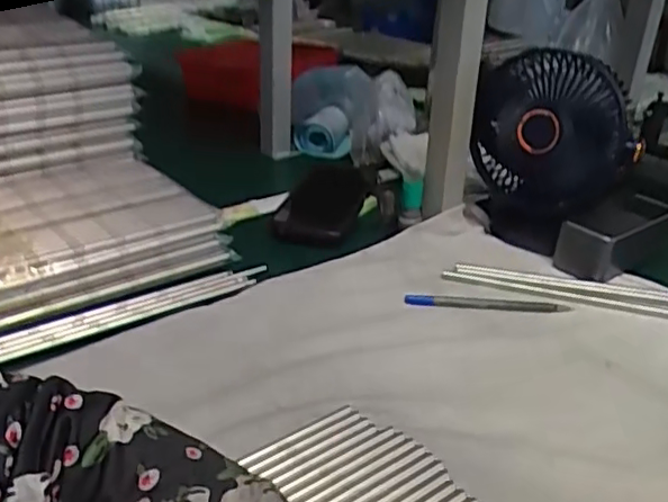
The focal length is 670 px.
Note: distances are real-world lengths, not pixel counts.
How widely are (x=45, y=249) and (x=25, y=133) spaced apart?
0.572 ft

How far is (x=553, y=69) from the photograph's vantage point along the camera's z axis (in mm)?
613

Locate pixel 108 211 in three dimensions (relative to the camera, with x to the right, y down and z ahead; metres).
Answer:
(-0.205, -0.036, 0.610)

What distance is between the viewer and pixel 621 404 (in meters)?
0.47

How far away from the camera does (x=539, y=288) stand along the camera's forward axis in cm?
60.9

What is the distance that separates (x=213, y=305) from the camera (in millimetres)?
562

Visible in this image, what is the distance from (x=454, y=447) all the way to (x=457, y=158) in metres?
0.37

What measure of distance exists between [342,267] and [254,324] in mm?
127

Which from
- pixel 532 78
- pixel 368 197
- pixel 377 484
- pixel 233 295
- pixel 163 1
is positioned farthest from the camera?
pixel 163 1

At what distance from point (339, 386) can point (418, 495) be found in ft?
0.34

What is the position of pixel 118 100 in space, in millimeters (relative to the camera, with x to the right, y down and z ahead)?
(-226, -158, 705)

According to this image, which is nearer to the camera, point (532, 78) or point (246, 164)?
point (532, 78)

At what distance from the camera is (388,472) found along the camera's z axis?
0.41 meters

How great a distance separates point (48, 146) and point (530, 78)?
478mm

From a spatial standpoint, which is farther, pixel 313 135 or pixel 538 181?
pixel 313 135

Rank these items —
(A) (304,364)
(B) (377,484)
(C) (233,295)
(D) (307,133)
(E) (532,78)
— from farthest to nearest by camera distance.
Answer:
(D) (307,133) > (E) (532,78) > (C) (233,295) > (A) (304,364) > (B) (377,484)

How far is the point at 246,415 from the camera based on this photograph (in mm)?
446

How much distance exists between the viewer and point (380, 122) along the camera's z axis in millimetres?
898

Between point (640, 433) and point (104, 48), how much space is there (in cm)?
59.6

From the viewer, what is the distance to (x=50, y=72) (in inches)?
25.33

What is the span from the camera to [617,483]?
1.315 feet

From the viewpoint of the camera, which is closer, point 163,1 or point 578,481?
point 578,481

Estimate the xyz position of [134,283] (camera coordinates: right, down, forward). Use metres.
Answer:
(-0.172, 0.028, 0.579)
